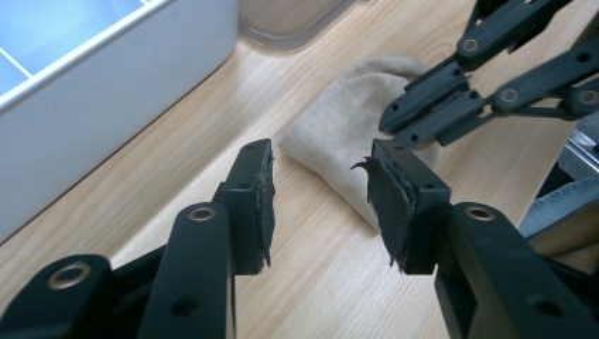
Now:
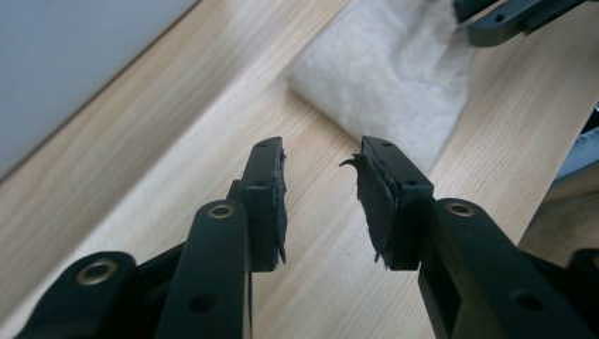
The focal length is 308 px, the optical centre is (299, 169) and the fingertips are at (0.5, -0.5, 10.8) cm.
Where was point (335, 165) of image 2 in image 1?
[321, 211]
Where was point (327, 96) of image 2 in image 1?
[314, 153]
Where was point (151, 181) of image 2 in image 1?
[163, 217]
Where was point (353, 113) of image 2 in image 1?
[337, 165]
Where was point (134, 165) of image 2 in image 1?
[149, 205]
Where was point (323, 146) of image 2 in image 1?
[310, 196]
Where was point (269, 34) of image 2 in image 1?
[270, 99]
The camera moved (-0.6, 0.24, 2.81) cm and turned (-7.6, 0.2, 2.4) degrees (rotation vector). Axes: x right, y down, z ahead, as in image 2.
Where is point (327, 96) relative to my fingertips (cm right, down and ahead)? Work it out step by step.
Match in image 1: (314, 153)
Lens distortion: small
Corrected for the turn = (314, 153) rotated by (7.6, -0.2, -2.4) degrees = (312, 111)
Parallax in x = 312 - 327 = -15 px
Pixels from centre = 312 - 299 = 13 px
Depth = (focal length * move right - pixels from centre * move ahead) / parallax = (308 * (-0.6) - 13 * 2.81) / (-15) = (-184.8 - 36.53) / (-15) = -221.33 / (-15) = 14.8 cm
Right of the camera = (x - centre x) * depth / focal length = (327 - 299) * 14.8 / 308 = 1.3 cm
Down from the camera = (y - centre y) * depth / focal length = (96 - 169) * 14.8 / 308 = -3.5 cm
Offset = (right, down, depth) - fingertips = (1.3, -3.5, 14.8) - (0.5, -0.5, 10.8) = (0.8, -3.0, 4.0) cm
Would closing now pinch that exact spot? no
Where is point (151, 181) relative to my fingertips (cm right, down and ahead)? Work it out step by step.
Match in image 1: (163, 217)
Lens distortion: small, but the parallax is too slight for a reliable depth
Estimated depth ≈ 14.9 cm
Right of the camera = (x - centre x) * depth / focal length = (151 - 299) * 14.9 / 308 = -7.2 cm
Down from the camera = (y - centre y) * depth / focal length = (181 - 169) * 14.9 / 308 = 0.6 cm
Offset = (right, down, depth) - fingertips = (-7.2, 0.6, 14.9) - (0.5, -0.5, 10.8) = (-7.7, 1.1, 4.1) cm
Would closing now pinch that exact spot? no
